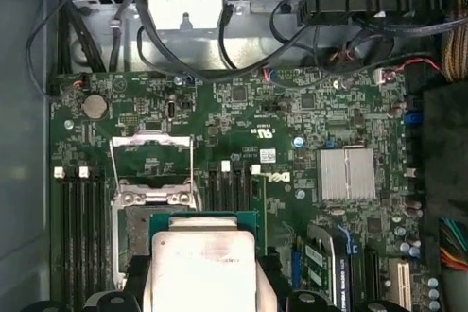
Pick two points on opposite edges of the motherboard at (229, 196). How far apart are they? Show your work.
Actual span ≈ 30.6 cm
Edges: (50, 196), (414, 196)
Span in the image = 414 - 50 = 364 px
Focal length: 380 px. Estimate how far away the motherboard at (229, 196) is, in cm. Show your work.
Depth = focal length * actual span / span in the image = 380 * 30.6 / 364 = 31.9 cm
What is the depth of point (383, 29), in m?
0.24
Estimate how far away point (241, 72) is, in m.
0.31
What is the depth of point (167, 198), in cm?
31.2
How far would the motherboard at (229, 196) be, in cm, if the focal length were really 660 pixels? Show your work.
Depth = focal length * actual span / span in the image = 660 * 30.6 / 364 = 55.5 cm
